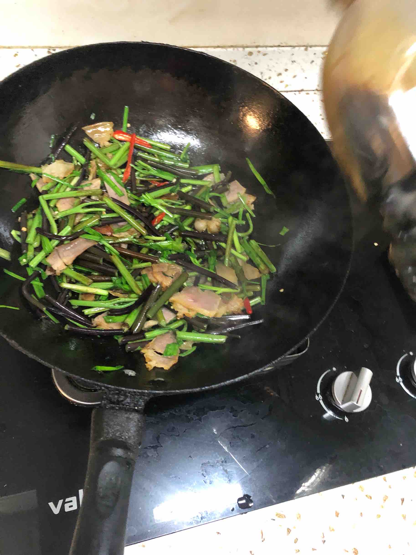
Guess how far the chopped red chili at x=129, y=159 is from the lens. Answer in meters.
0.451 m
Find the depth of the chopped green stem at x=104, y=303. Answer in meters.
0.390 m
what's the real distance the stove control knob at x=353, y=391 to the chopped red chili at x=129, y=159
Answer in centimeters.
31.0 cm
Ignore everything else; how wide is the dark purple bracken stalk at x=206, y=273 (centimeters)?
0.6 cm
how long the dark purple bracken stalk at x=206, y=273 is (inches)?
2.9 in
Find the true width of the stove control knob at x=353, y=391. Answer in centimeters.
4.1 cm
